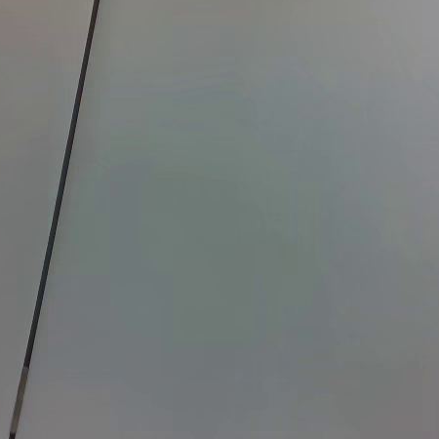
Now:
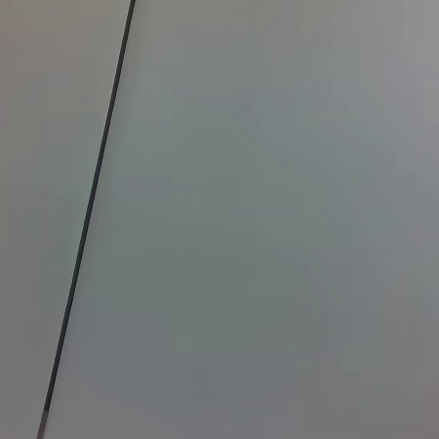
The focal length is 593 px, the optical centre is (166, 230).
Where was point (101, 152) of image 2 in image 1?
[80, 86]
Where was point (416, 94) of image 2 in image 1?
[425, 20]
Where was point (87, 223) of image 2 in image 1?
[66, 165]
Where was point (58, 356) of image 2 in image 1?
[37, 311]
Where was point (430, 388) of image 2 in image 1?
[437, 338]
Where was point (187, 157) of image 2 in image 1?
[176, 91]
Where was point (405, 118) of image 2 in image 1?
[414, 47]
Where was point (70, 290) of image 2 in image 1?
[49, 239]
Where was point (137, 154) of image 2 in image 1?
[120, 88]
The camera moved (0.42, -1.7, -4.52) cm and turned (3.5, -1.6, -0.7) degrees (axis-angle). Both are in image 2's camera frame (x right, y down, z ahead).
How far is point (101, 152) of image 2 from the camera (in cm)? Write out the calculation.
Match in image 1: (80, 86)
Lens distortion: small
Without the rotation = (80, 86) rotated by (-3.5, 1.6, 0.7) degrees = (99, 123)
Shift in y = 123 - 152 = -29 px
Pixels from centre = 123 - 230 = -107 px
Depth = (focal length × move down - pixels from centre × move ahead) / shift = (593 × (-1.7) - (-107) × (-4.52)) / (-29) = (-1008.1 - 483.64) / (-29) = -1491.74 / (-29) = 51.4 cm
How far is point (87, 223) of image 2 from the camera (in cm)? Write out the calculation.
Match in image 1: (66, 165)
Lens distortion: small
Without the rotation = (66, 165) rotated by (-3.5, 1.6, 0.7) degrees = (84, 201)
Shift in y = 201 - 223 = -22 px
Pixels from centre = 201 - 230 = -29 px
Depth = (focal length × move down - pixels from centre × move ahead) / shift = (593 × (-1.7) - (-29) × (-4.52)) / (-22) = (-1008.1 - 131.08) / (-22) = -1139.18 / (-22) = 51.8 cm
